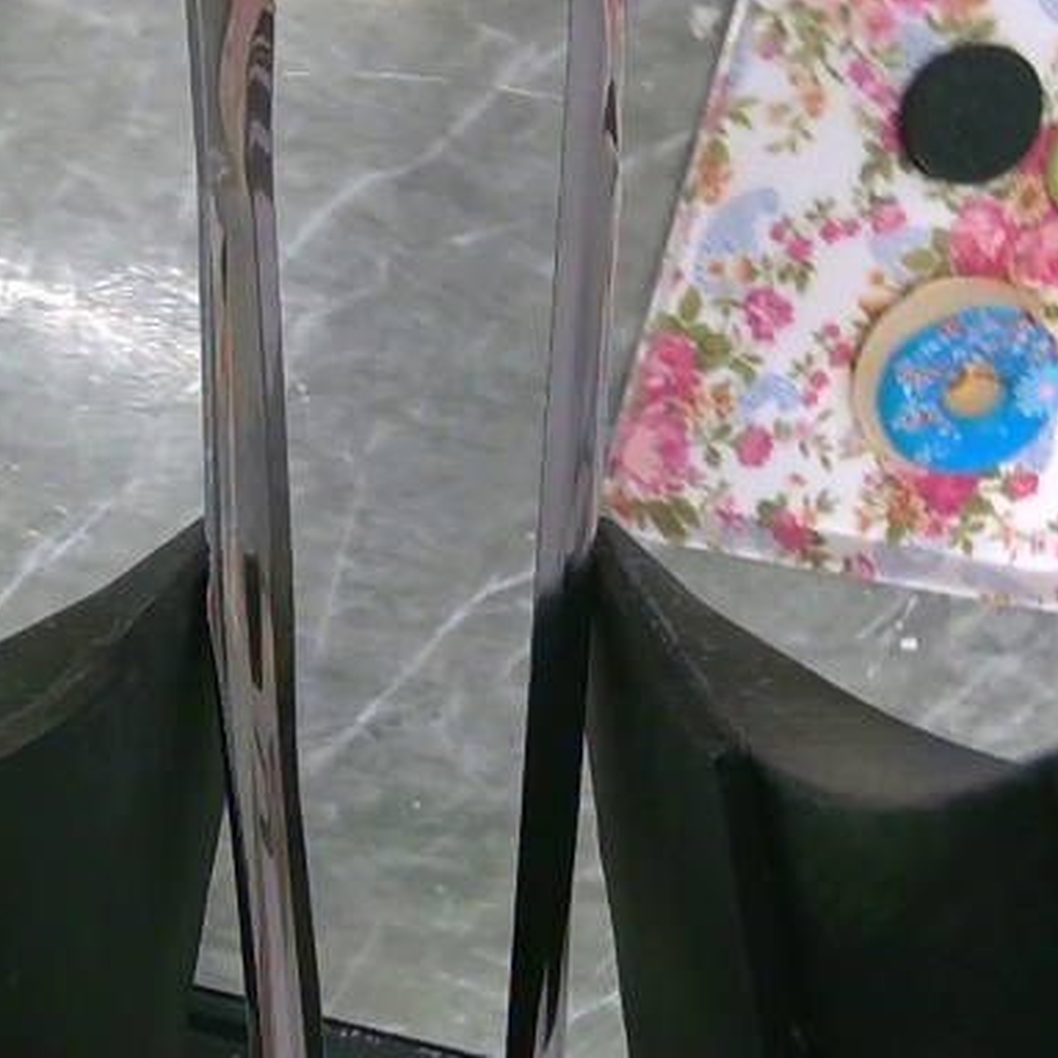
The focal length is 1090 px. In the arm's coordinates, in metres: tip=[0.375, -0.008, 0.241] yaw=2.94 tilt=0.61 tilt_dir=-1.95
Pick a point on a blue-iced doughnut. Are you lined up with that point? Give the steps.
Blue-iced doughnut: pixel (1001, 341)
Spot straight below the gripper: (365, 269)
Gap right in the picture: about 0.208 m
Gap up in the picture: about -0.019 m
Picture right, in the arm's axes = (cos(yaw), sin(yaw)) = (cos(2.94), sin(2.94)) = (-0.980, 0.200)
Picture up, in the arm's axes = (-sin(yaw), cos(yaw)) = (-0.200, -0.980)
Move = gap right * picture right + gap up * picture up = 0.208 * (-0.980, 0.200) + (-0.019) * (-0.200, -0.980) = (-0.200, 0.060) m
Goal = tip + move = (0.375, -0.008) + (-0.200, 0.060) = (0.175, 0.052) m
Distance to move = sqrt((-0.200)^2 + 0.060^2) = 0.209 m
Lined up (within 0.02 m)? 0.209 >= 0.02, so no
